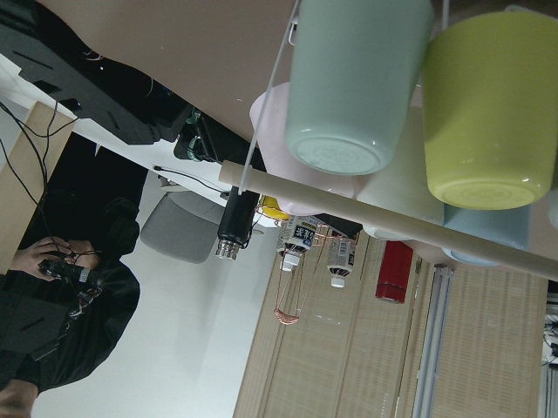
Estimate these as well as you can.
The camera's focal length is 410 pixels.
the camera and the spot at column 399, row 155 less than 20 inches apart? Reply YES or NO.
YES
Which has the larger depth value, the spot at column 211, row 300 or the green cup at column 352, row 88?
Of the two, the spot at column 211, row 300 and the green cup at column 352, row 88, the farther is the spot at column 211, row 300.
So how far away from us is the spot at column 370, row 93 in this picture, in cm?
From the viewpoint of this photo, the spot at column 370, row 93 is 18.7 centimetres away.
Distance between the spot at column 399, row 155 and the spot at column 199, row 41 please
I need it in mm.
The actual distance between the spot at column 399, row 155 and the spot at column 199, row 41 is close to 244 millimetres.
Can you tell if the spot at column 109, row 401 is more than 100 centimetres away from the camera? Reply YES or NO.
YES
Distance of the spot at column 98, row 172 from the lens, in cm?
The camera sees the spot at column 98, row 172 at a depth of 138.2 centimetres.
